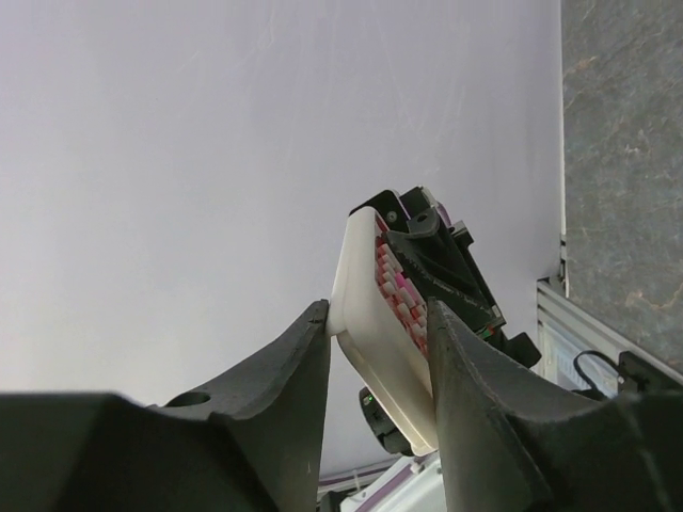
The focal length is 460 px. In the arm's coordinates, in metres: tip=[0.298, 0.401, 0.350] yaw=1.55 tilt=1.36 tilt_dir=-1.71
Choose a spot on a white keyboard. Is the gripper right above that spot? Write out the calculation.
White keyboard: pixel (382, 320)
Spot straight below the gripper: (392, 308)
Error right in the picture ≈ 0.014 m (measured in the arm's xy plane; from this camera angle, the point appears left of the landing spot)
Error up in the picture ≈ 0.011 m (measured in the arm's xy plane; from this camera angle, the point appears below the landing spot)
Picture right, in the arm's axes = (cos(yaw), sin(yaw)) = (cos(1.55), sin(1.55)) = (0.021, 1.000)
Picture up, in the arm's axes = (-sin(yaw), cos(yaw)) = (-1.000, 0.021)
Move = error right · picture right + error up · picture up = 0.014 · (0.021, 1.000) + 0.011 · (-1.000, 0.021) = (-0.011, 0.014) m
New position = tip + move = (0.298, 0.401) + (-0.011, 0.014) = (0.287, 0.415) m
Distance to move = √((-0.011)² + 0.014²) = 0.018 m
Lined up (within 0.02 m)? 0.018 < 0.02, so yes
